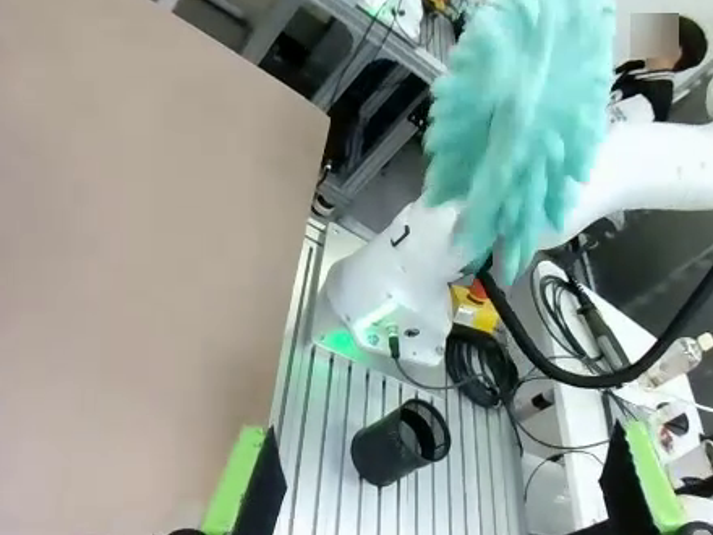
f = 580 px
**Estimate how far from the lens the surface at (83, 389) is. [m] A rough figure will do. Tell me briefly.**
It's 0.44 metres away.

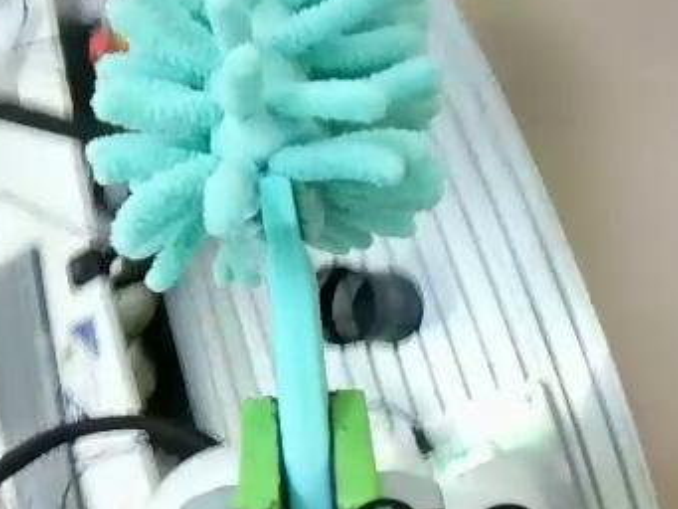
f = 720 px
**Estimate how far from the lens the surface at (388, 275) is. [m] A rough figure will do. Tell me briefly.**
It's 0.61 metres away.

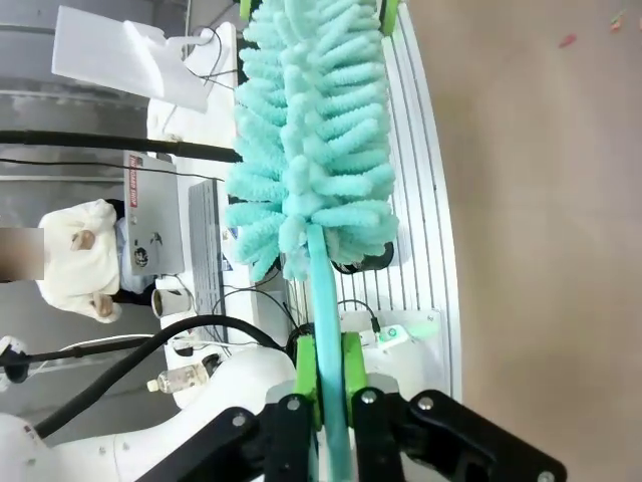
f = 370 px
**Estimate how far from the lens the surface at (485, 60) is. [m] A rough figure will do. Tell me briefly.**
It's 0.42 metres away.

